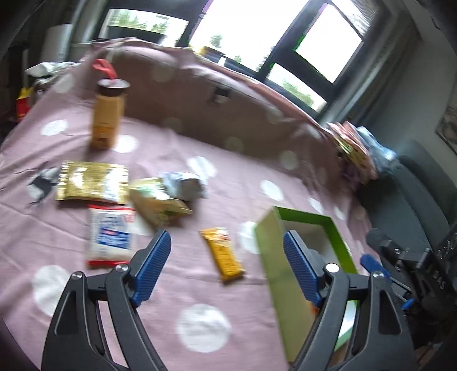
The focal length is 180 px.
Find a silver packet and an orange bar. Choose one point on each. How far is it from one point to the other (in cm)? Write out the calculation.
Silver packet: pixel (183, 185), depth ≈ 27.5 cm
Orange bar: pixel (223, 254), depth ≈ 25.1 cm
Difference across the image ≈ 12.2 cm
Depth difference = 27.5 - 25.1 = 2.4 cm
Total distance = √(difference across the image² + depth difference²) = √(12.2² + 2.4²) = 12.4 cm
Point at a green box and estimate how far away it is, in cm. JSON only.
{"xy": [303, 220], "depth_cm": 34.8}
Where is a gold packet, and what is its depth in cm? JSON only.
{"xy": [91, 183], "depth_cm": 21.5}
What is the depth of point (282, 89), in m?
1.160
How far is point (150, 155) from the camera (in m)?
0.336
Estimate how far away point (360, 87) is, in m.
0.919
